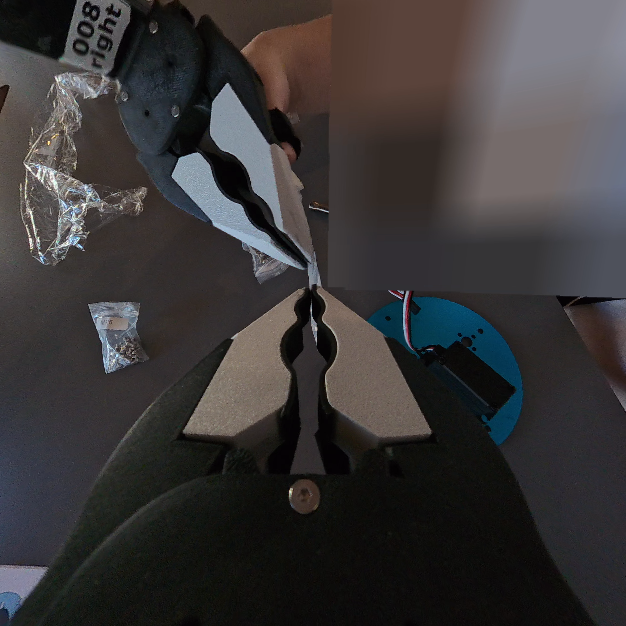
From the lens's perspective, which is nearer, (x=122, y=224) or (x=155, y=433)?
(x=155, y=433)

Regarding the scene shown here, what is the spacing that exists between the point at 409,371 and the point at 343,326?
30 millimetres

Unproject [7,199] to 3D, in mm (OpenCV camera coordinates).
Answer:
(-370, -138, 318)

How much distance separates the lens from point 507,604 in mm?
38

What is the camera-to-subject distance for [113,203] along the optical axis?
267 millimetres

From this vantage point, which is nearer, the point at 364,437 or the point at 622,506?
the point at 364,437

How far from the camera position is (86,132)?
0.343 meters

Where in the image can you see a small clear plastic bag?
(314, 271)

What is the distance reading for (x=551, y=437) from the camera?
0.177 meters

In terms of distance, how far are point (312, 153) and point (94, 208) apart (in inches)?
9.29

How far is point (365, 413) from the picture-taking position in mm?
70

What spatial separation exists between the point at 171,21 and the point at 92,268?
226 millimetres

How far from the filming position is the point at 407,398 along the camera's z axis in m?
0.073

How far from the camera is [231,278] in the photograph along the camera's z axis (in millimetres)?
246

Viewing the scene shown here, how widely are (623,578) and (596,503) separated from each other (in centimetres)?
3.5

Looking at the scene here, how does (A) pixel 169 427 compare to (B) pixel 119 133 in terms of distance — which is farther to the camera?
(B) pixel 119 133

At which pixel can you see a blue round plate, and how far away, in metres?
(451, 325), 0.208 metres

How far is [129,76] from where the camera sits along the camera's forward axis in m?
0.155

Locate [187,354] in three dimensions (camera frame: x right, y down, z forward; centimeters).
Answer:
(-10.7, 3.5, 22.5)

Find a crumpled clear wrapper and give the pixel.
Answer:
(57,189)

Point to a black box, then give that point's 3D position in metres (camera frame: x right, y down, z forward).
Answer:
(474, 376), at (0.094, 0.037, 0.153)
